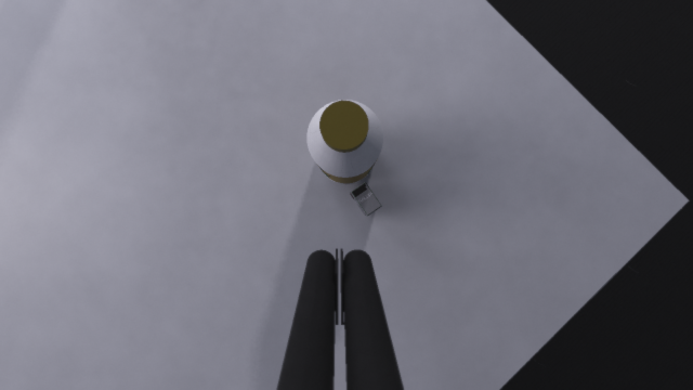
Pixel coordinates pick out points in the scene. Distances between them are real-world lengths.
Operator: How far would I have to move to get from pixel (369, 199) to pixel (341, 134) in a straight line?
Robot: around 0.086 m
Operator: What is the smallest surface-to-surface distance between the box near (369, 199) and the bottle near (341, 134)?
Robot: around 0.006 m
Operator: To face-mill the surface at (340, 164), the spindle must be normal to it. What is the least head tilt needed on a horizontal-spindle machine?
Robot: around 27°
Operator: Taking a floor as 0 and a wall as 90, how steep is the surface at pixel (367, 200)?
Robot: around 1°
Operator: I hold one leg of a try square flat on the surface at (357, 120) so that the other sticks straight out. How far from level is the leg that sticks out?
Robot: around 90°
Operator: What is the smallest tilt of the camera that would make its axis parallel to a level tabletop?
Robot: around 88°
